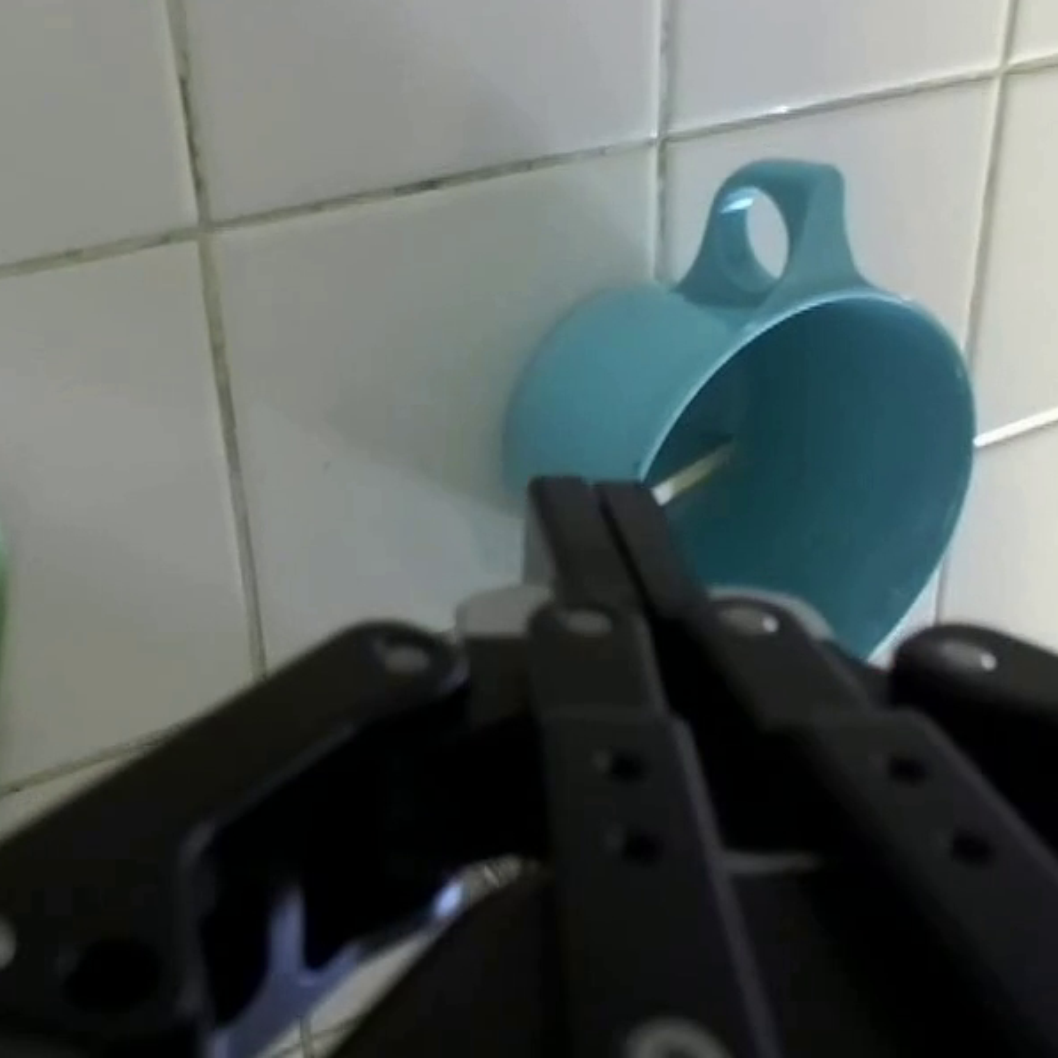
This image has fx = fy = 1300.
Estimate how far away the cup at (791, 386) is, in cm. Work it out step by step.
Real size ≈ 9.0 cm
Endpoints: (587, 297), (971, 466)
Size in the image = sqrt((971 - 587)^2 + (466 - 297)^2) = 420 px
Distance = focal length * real size / size in the image = 1300 * 9.0 / 420 = 27.9 cm
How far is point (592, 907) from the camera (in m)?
0.081
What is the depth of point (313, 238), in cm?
26.6
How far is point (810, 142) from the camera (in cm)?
31.8
